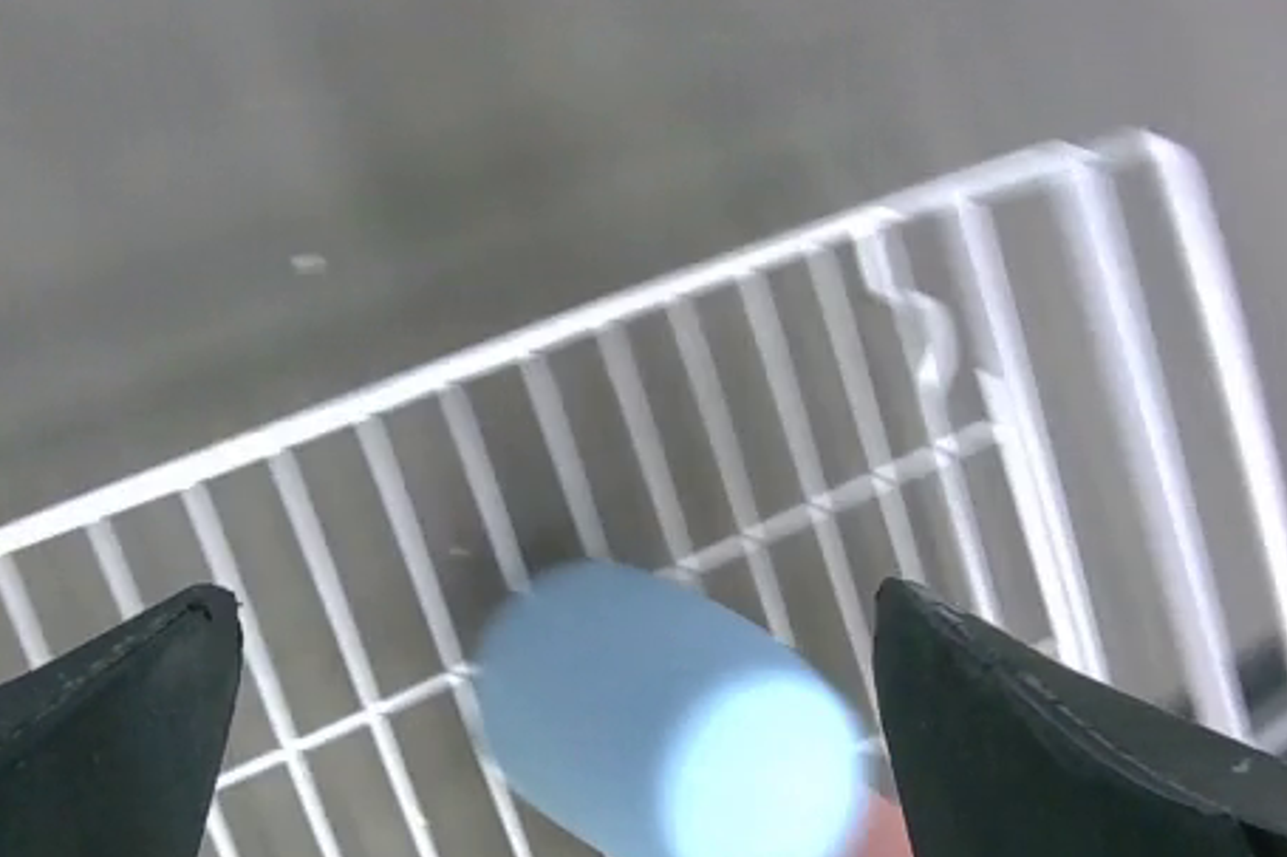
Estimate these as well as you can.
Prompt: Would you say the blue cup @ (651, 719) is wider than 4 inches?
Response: no

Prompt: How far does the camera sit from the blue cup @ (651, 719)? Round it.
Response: 10 inches

